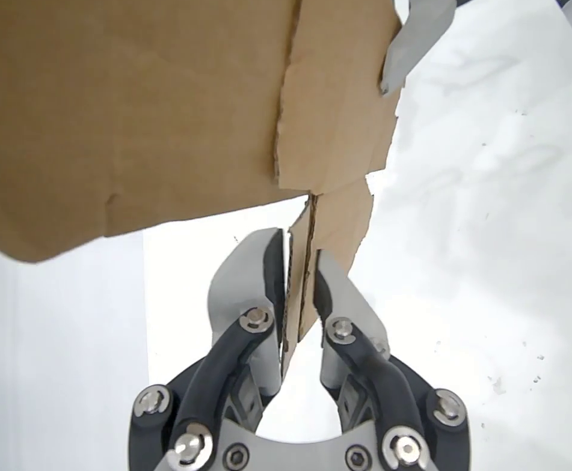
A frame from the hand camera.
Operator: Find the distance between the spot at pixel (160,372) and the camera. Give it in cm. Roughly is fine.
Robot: 36 centimeters
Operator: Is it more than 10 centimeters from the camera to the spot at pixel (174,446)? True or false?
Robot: false
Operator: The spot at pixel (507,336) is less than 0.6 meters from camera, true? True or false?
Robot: true
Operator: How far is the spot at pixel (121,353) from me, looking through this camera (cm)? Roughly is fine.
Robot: 121 centimeters
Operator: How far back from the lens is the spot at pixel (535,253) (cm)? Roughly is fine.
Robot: 27 centimeters
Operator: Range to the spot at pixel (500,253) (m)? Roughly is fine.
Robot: 0.28 meters
